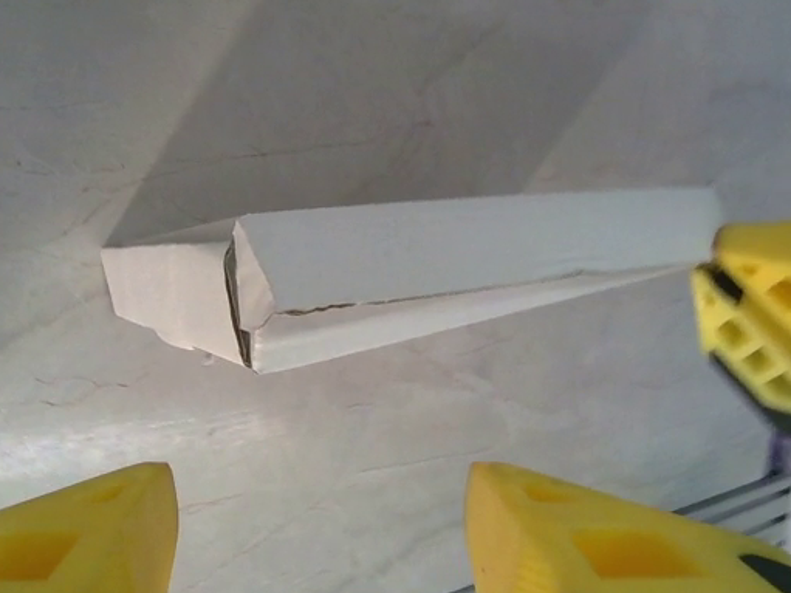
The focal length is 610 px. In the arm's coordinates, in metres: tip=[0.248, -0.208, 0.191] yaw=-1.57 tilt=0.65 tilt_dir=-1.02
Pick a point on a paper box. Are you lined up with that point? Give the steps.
Paper box: at (274, 290)
Going straight down, the gripper lands at: (77, 309)
Error right in the image ≈ 0.012 m
Error up in the image ≈ 0.026 m
Image right, in the arm's axes = (cos(yaw), sin(yaw)) = (cos(-1.57), sin(-1.57)) = (0.001, -1.000)
Image up, in the arm's axes = (-sin(yaw), cos(yaw)) = (1.000, 0.001)
Move = error right × image right + error up × image up = 0.012 × (0.001, -1.000) + 0.026 × (1.000, 0.001) = (0.026, -0.012) m
New position = tip + move = (0.248, -0.208) + (0.026, -0.012) = (0.274, -0.220) m
Distance to move = √(0.026² + (-0.012)²) = 0.029 m
Lined up (within 0.02 m)? 0.029 ≥ 0.02, so no
